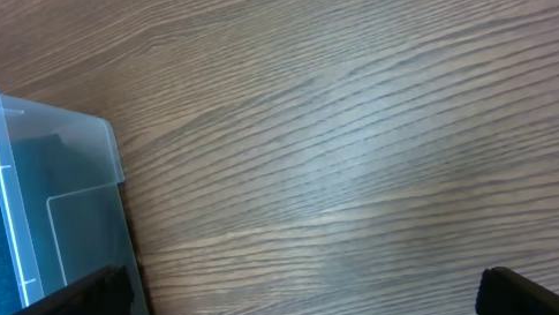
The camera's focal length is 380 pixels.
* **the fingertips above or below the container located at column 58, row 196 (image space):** below
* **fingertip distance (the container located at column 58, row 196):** 0.29 meters
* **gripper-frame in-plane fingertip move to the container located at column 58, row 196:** left 0.20 meters, down 0.09 meters
